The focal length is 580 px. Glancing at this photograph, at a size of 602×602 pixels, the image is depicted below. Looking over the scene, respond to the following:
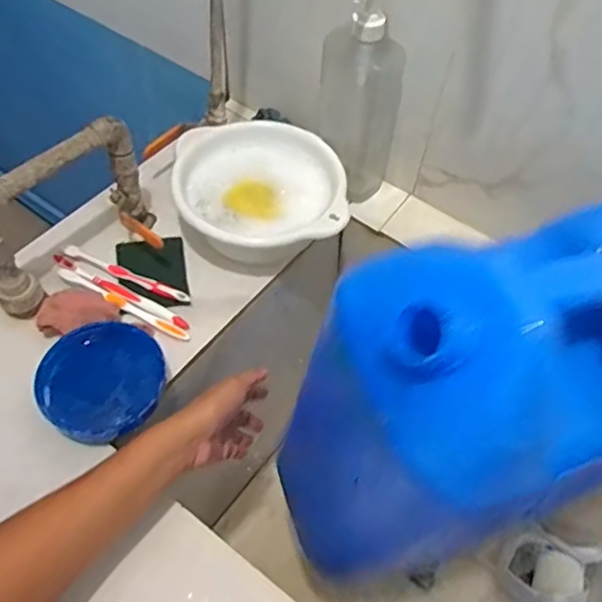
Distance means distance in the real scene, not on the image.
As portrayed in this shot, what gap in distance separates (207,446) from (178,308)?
196 millimetres

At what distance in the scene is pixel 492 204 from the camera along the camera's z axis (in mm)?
737

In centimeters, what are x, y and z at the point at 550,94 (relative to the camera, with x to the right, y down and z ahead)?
(25.3, -20.9, 58.3)

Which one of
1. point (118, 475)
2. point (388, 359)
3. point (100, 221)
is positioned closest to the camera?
point (388, 359)

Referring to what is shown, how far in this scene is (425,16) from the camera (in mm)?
605

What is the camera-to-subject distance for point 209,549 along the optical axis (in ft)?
1.75

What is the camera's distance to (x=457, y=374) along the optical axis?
0.30 meters

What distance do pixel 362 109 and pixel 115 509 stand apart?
1.663 feet

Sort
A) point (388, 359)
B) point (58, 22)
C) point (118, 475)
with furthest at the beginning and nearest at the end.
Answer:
point (58, 22)
point (118, 475)
point (388, 359)

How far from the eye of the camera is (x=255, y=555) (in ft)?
3.06

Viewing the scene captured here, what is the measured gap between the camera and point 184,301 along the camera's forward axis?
26.39 inches

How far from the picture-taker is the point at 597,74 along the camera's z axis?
0.55m

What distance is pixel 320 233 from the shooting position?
25.90 inches

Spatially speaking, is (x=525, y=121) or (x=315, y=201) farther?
(x=315, y=201)

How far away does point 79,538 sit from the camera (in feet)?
1.46

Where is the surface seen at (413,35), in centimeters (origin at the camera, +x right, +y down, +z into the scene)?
(12.2, -28.9, 62.6)

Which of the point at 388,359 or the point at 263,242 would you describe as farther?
the point at 263,242

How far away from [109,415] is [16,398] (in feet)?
0.52

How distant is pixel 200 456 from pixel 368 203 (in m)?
0.42

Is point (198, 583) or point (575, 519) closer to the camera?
point (198, 583)

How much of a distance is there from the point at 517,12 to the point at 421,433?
449 millimetres

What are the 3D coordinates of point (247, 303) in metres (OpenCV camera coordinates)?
(-0.063, 0.003, 0.685)
